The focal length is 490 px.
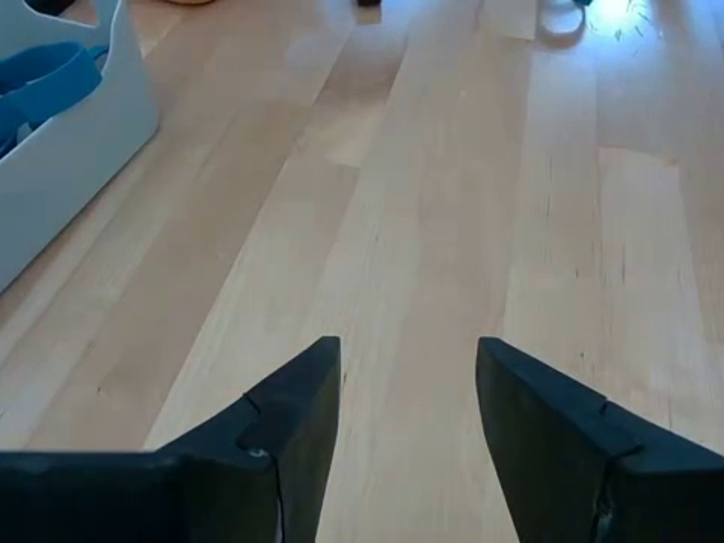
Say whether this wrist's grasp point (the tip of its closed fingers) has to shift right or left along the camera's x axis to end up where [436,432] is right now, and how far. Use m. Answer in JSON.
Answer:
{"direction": "right", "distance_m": 0.020}

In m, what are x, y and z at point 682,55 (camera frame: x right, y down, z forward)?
(0.236, -0.159, 0.356)

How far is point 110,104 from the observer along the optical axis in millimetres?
265

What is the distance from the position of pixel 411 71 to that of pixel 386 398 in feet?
0.790

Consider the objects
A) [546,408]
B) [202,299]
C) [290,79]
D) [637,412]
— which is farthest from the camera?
[290,79]

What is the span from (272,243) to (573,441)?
0.691 feet

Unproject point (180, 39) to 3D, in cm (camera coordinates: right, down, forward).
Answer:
(-13.8, -17.6, 37.2)

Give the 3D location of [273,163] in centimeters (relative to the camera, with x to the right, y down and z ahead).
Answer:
(-5.3, -6.4, 29.3)

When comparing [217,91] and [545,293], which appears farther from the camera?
[217,91]

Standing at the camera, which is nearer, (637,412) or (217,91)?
(637,412)

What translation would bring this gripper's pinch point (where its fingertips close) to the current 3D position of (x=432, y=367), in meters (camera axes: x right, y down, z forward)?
(0.021, 0.023, 0.108)

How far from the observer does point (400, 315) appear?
23.3cm

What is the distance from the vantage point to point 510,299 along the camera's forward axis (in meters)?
0.237

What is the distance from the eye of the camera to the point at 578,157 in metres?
0.295

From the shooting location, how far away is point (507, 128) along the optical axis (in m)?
0.310

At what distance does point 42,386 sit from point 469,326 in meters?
0.193

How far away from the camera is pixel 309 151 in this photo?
0.299 meters

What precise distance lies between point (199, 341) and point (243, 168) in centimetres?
11.5

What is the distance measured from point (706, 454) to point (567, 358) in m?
0.168

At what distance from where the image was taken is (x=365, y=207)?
0.273 metres

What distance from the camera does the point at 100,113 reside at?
260 millimetres

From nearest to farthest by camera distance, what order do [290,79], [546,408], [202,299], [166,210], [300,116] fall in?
[546,408] → [202,299] → [166,210] → [300,116] → [290,79]

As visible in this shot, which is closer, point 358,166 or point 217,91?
point 358,166

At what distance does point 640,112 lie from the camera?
0.319 m

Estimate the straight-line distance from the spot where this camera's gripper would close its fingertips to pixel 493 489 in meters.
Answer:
0.109

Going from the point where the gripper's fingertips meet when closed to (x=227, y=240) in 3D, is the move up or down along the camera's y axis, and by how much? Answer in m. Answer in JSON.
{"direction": "up", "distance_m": 0.037}

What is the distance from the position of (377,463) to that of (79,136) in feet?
0.721
